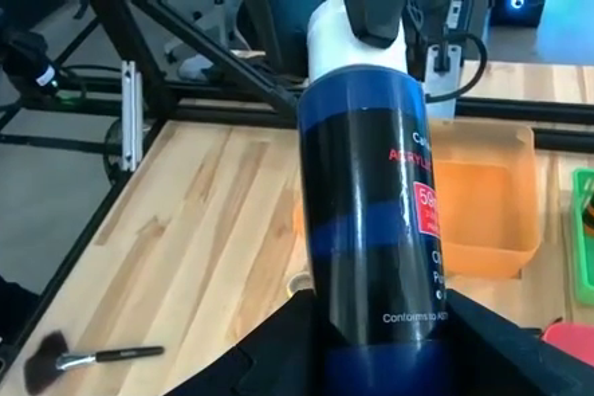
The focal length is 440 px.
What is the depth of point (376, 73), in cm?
10.3
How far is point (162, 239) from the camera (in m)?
0.561
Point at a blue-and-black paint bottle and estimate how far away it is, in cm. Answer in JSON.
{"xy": [369, 203], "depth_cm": 9.5}
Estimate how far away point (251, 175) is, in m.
0.611
